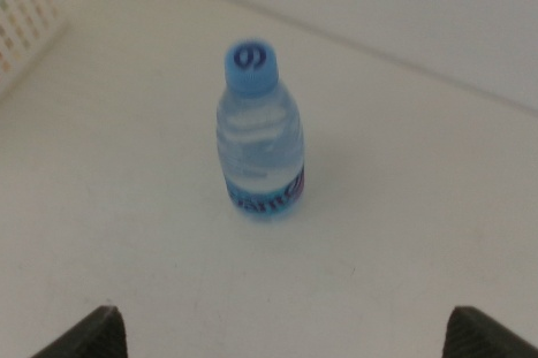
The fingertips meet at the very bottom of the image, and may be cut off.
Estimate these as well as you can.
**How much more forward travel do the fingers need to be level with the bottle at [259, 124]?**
approximately 21.7 centimeters

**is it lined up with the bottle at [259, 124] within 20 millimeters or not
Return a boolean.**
true

